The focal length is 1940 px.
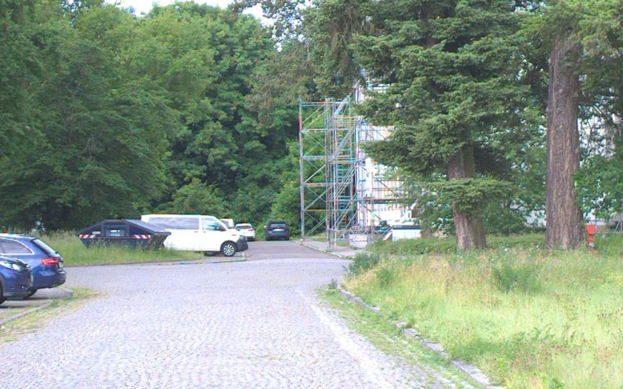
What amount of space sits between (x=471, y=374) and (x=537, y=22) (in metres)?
34.3

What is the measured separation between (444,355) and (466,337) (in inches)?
28.1

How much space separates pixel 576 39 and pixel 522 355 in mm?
28508

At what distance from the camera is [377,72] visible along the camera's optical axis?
51.0 m

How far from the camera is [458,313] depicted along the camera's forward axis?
27069mm

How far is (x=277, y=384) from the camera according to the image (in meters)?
18.1

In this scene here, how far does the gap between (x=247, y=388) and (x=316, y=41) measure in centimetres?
3626

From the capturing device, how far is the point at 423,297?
32208 mm

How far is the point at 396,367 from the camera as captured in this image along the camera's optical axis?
67.1 feet

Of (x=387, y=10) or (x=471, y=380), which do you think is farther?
(x=387, y=10)

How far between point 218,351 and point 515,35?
28145mm

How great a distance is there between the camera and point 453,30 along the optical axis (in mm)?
49350

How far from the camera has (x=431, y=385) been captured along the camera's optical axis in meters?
18.3

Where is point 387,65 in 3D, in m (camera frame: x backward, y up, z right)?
(-49.29, 3.26, 1.94)

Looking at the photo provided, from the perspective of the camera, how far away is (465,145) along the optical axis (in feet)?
159

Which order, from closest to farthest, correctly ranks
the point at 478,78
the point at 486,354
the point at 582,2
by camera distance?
the point at 486,354, the point at 582,2, the point at 478,78

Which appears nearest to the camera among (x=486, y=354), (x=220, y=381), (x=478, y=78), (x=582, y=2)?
(x=220, y=381)

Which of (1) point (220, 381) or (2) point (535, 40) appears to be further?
(2) point (535, 40)

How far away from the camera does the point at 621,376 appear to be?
16647mm

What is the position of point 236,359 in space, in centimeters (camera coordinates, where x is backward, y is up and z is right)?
(-2168, -184, -84)

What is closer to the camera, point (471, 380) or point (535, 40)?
point (471, 380)

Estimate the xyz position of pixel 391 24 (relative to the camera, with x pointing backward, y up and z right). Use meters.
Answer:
(-50.56, 4.39, 2.09)

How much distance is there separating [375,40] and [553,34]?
196 inches
